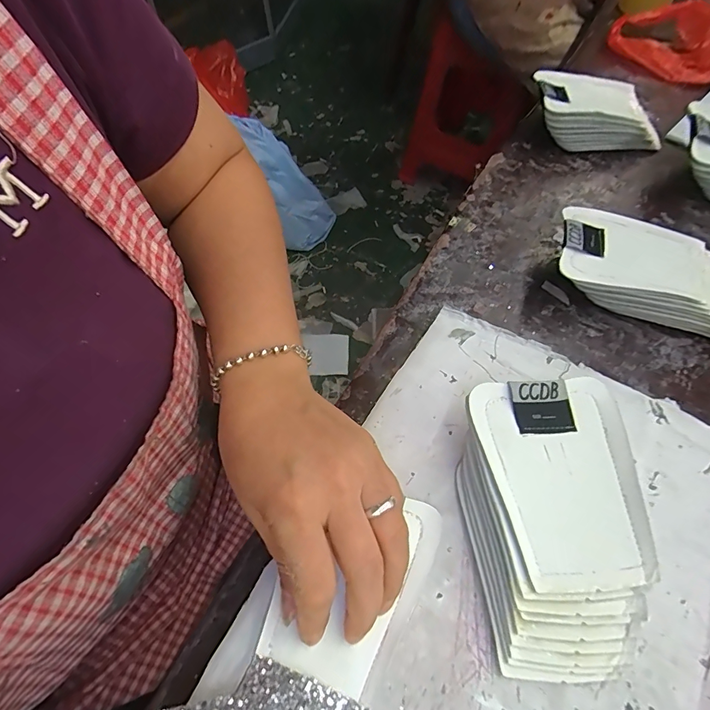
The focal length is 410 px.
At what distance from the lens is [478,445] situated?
0.756 feet

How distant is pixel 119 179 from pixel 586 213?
13.48 inches

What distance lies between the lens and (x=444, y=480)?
253 mm

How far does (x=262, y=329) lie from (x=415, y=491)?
0.138 meters

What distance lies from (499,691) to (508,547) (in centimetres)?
7.0

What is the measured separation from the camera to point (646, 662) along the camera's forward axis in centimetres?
21.0

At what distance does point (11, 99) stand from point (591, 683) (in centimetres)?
35.7

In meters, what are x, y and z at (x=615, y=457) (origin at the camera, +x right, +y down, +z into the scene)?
(0.143, 0.056, 0.225)

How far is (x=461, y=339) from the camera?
30.5cm

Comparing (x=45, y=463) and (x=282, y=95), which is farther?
(x=282, y=95)

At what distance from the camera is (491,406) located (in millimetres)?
240

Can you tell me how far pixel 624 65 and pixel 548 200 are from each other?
33.1 cm

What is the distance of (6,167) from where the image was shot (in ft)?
0.491

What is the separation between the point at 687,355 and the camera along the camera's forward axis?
0.324 meters

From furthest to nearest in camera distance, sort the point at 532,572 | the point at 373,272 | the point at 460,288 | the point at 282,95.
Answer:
the point at 282,95
the point at 373,272
the point at 460,288
the point at 532,572

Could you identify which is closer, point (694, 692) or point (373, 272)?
point (694, 692)

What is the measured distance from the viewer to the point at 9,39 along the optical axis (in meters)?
0.144

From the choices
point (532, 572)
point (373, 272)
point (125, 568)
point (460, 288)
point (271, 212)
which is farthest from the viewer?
point (373, 272)

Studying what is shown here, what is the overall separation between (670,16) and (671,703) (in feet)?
2.467

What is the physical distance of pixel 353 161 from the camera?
1587mm

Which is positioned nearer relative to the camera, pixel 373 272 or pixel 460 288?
pixel 460 288

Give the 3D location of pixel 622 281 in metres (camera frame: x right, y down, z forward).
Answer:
(0.203, -0.056, 0.310)

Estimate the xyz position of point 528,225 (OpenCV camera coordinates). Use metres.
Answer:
(0.168, -0.125, 0.395)
